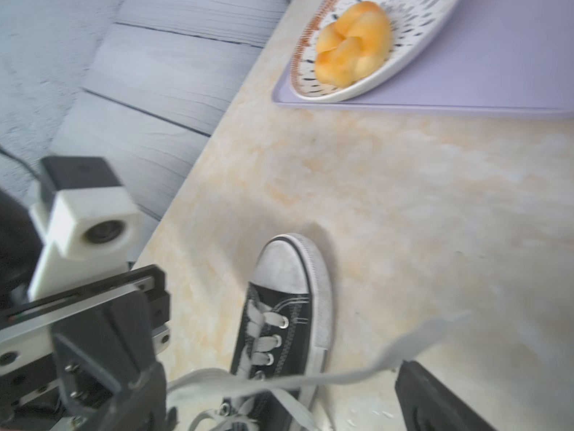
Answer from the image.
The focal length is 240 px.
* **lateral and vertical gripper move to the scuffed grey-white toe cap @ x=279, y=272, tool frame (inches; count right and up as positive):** [-0.3, -1.8]
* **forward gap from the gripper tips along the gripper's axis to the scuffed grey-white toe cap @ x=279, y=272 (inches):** 4.5
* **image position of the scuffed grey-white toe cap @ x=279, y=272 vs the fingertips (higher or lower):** higher
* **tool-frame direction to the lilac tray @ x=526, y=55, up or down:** up
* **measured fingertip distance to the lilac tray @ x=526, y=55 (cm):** 25.2
